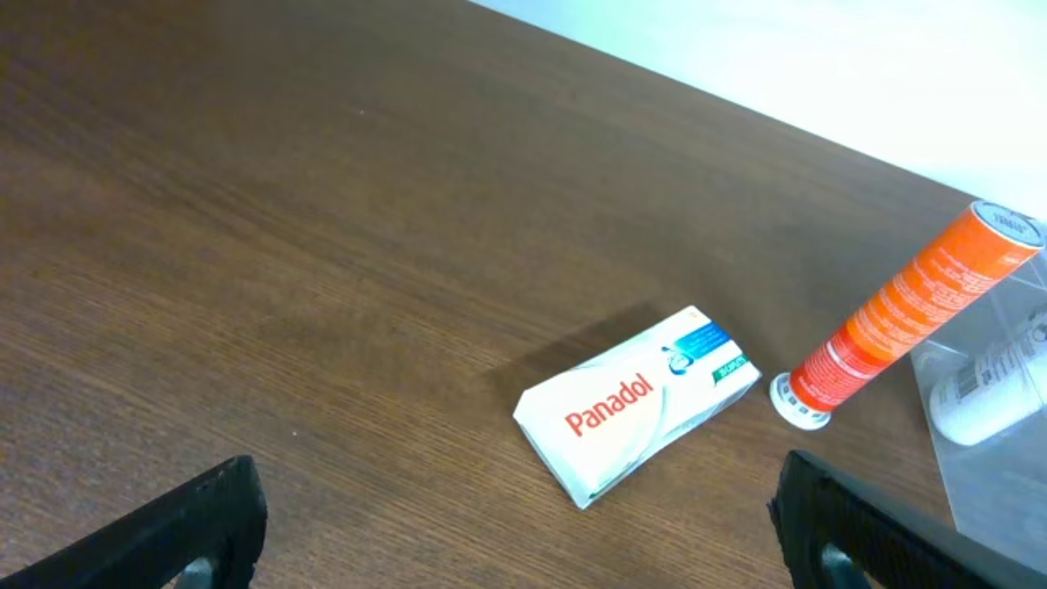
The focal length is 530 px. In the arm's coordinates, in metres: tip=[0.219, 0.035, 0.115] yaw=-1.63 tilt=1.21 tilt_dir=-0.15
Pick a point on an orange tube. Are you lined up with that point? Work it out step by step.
Orange tube: at (990, 239)
Going straight down, the gripper lands: below the image
Gap right in the image ≈ 0.179 m
Gap up in the image ≈ 0.111 m
Image right, in the arm's axes = (cos(yaw), sin(yaw)) = (cos(-1.63), sin(-1.63)) = (-0.059, -0.998)
Image up, in the arm's axes = (-sin(yaw), cos(yaw)) = (0.998, -0.059)
Move = gap right × image right + gap up × image up = 0.179 × (-0.059, -0.998) + 0.111 × (0.998, -0.059) = (0.100, -0.185) m
New position = tip + move = (0.219, 0.035) + (0.100, -0.185) = (0.319, -0.150) m
Length of the move = √(0.100² + (-0.185)²) = 0.210 m
Lined up (within 0.02 m)? 0.210 ≥ 0.02, so no
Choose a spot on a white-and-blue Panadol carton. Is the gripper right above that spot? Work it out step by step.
White-and-blue Panadol carton: at (606, 414)
Going straight down, the gripper lands: below the image
Gap right in the image ≈ 0.062 m
Gap up in the image ≈ 0.079 m
Image right, in the arm's axes = (cos(yaw), sin(yaw)) = (cos(-1.63), sin(-1.63)) = (-0.059, -0.998)
Image up, in the arm's axes = (-sin(yaw), cos(yaw)) = (0.998, -0.059)
Move = gap right × image right + gap up × image up = 0.062 × (-0.059, -0.998) + 0.079 × (0.998, -0.059) = (0.075, -0.067) m
New position = tip + move = (0.219, 0.035) + (0.075, -0.067) = (0.294, -0.032) m
Length of the move = √(0.075² + (-0.067)²) = 0.101 m
Lined up (within 0.02 m)? 0.101 ≥ 0.02, so no
